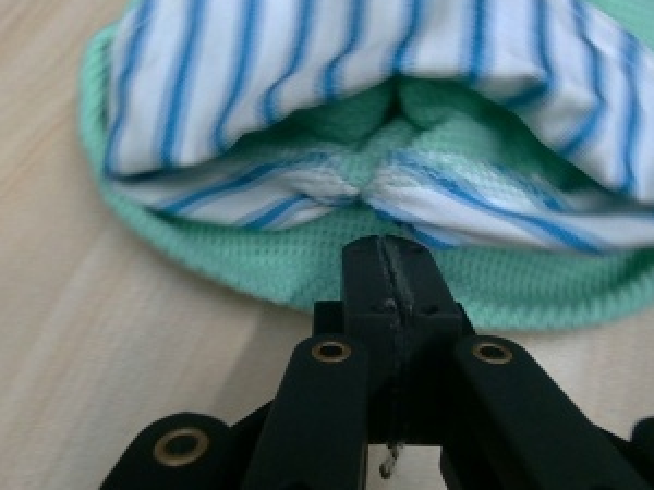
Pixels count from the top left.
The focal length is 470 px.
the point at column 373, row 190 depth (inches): 3.5
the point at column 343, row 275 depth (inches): 3.4
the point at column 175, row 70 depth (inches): 3.7
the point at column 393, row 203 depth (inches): 3.5
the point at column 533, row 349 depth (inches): 4.1
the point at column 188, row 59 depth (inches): 3.7
